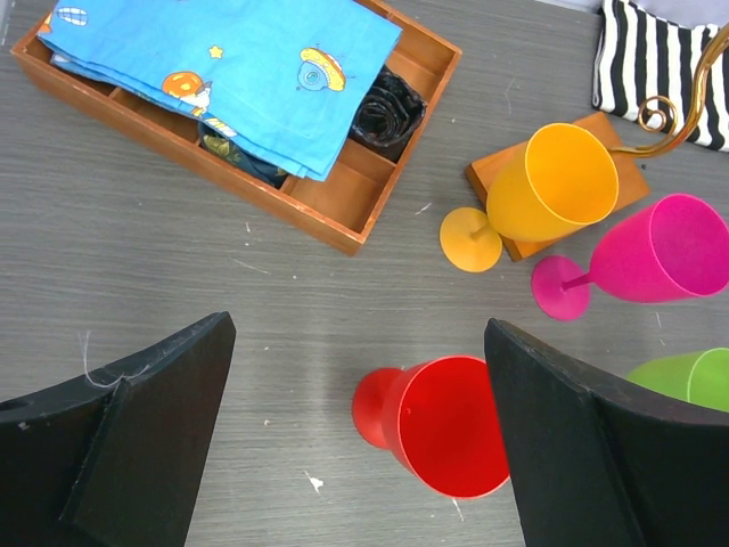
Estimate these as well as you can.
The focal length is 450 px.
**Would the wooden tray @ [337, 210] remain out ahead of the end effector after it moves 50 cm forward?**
no

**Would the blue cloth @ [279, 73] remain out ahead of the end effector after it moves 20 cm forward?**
yes

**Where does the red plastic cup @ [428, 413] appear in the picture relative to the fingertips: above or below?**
below

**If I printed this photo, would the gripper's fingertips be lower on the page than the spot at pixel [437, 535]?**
no

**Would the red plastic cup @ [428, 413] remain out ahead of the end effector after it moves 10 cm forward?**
no

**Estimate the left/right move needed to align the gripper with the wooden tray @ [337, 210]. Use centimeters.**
2.6 cm to the left

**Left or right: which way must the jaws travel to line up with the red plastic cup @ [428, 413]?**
right

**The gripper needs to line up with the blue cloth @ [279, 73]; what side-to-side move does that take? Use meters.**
0.077 m to the left

